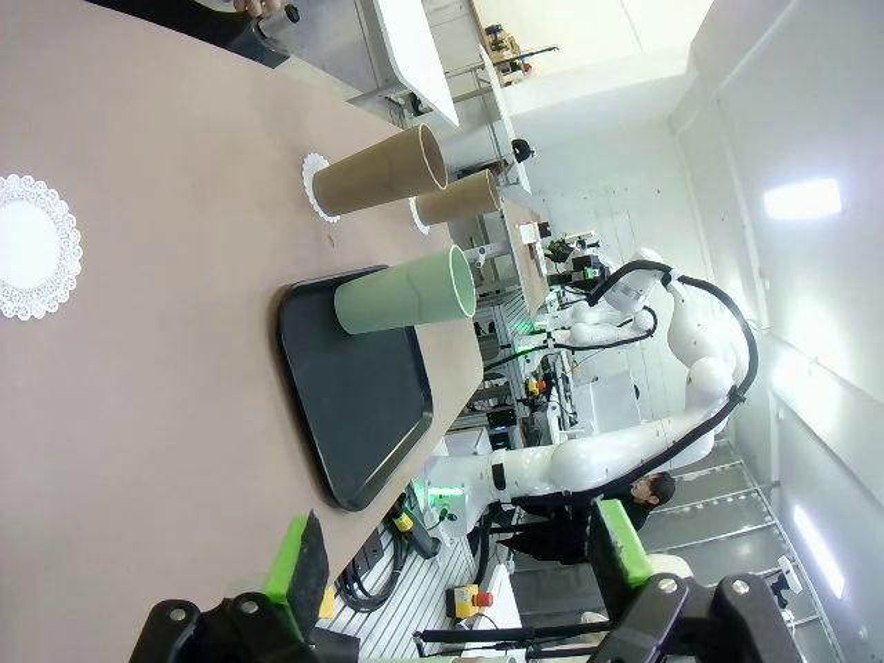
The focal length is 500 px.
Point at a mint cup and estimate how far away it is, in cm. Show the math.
Location: (404, 290)
Endpoints: (340, 323), (473, 279)
Size in pixels = sqrt((473 - 340)^2 + (323 - 279)^2) = 140 px
True size: about 17.1 cm
Depth = focal length * true size / size in pixels = 500 * 17.1 / 140 = 61.1 cm
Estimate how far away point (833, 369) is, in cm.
253.3
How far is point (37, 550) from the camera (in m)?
0.207
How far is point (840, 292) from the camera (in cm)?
233.5
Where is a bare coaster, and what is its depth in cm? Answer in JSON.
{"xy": [31, 247], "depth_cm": 24.4}
